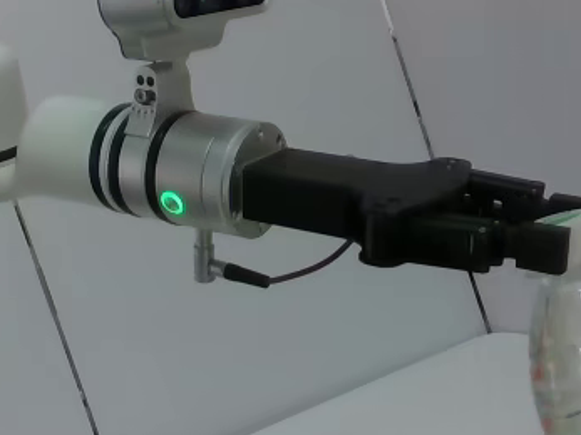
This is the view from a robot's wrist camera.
* **measured depth of the spot at pixel (116, 383):** 904 millimetres
* **distant one of the spot at pixel (506, 14), the spot at pixel (377, 199):** the spot at pixel (506, 14)
* **distance from camera to the spot at pixel (221, 209):** 472 millimetres
* **the spot at pixel (56, 178) distance from viewpoint:** 521 millimetres
* **estimated depth of the spot at pixel (9, 305):** 872 millimetres
* **camera depth of the spot at pixel (551, 47):** 811 millimetres
* **3D dist the spot at pixel (551, 47) to the spot at pixel (221, 209):** 433 millimetres
